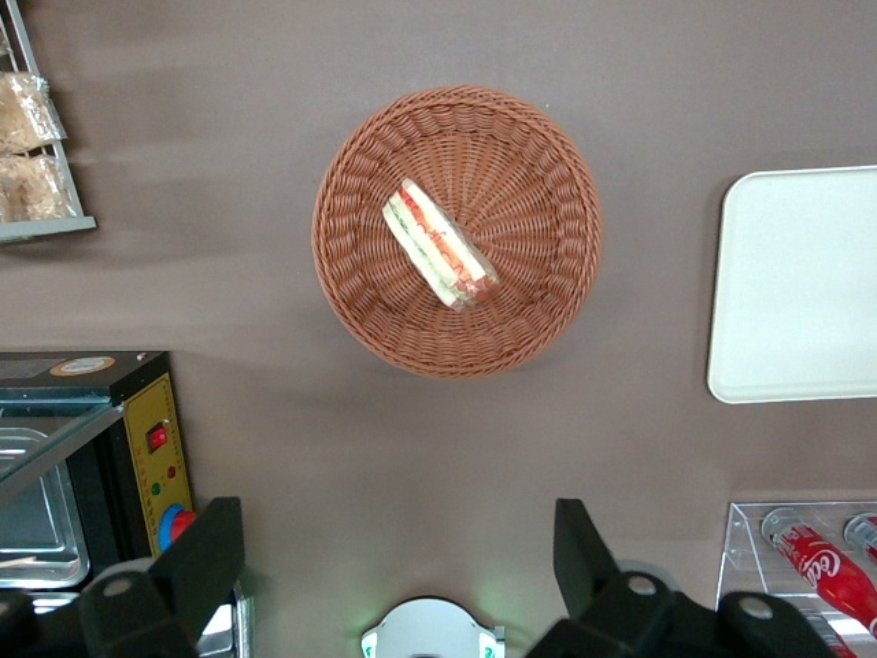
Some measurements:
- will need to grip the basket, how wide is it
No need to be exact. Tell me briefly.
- It measures about 288 mm.
